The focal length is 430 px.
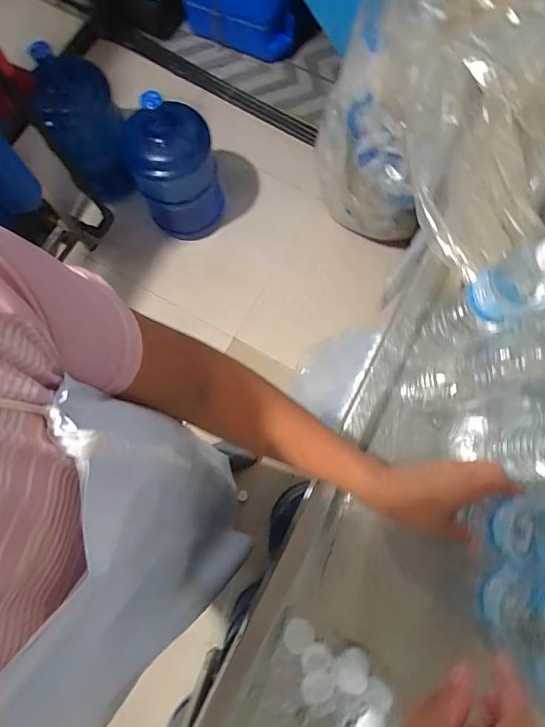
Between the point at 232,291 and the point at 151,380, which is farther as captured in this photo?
the point at 232,291

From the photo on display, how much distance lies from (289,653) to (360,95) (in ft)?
3.77

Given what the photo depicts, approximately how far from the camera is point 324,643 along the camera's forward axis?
18.44 inches

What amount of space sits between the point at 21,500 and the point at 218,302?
67.24 inches

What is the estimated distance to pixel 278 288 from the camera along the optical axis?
182.9cm

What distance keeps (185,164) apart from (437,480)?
1.06 meters

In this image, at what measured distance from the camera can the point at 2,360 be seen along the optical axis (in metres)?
0.23

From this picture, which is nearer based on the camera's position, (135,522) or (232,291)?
(135,522)

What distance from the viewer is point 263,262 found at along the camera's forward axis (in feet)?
6.03

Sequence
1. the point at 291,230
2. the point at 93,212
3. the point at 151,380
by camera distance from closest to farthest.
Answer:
the point at 151,380 < the point at 93,212 < the point at 291,230

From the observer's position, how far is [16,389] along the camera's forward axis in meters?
0.23

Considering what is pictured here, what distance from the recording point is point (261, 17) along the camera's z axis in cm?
159.5

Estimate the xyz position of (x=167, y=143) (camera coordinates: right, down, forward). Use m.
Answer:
(-0.285, -0.598, 1.182)

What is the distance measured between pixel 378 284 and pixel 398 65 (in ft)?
2.51

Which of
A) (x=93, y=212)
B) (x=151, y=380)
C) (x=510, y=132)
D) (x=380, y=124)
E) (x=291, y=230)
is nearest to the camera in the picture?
(x=151, y=380)

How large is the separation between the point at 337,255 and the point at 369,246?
15.9 centimetres

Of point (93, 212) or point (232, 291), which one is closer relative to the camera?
point (93, 212)

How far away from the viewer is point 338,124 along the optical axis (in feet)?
3.82

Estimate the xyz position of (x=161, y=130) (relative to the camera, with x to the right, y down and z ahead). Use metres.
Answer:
(-0.304, -0.636, 1.186)

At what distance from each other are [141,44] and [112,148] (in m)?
0.88

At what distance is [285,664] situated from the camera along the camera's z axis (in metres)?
0.47

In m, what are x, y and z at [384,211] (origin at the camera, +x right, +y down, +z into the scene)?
(0.317, -0.430, 1.227)

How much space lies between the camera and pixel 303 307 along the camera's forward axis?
5.938ft
